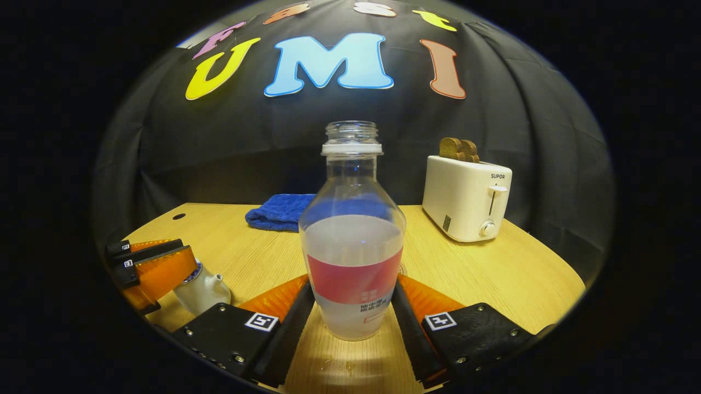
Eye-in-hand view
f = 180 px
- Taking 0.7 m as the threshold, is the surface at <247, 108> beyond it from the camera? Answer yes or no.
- no
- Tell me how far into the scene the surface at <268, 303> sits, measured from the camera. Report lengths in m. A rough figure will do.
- Depth: 0.08 m.
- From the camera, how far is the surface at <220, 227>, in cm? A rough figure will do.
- Approximately 32 cm.
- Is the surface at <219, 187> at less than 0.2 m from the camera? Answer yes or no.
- no
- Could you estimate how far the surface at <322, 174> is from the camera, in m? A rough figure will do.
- About 0.44 m from the camera.
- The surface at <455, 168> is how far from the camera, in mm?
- It's about 255 mm away.
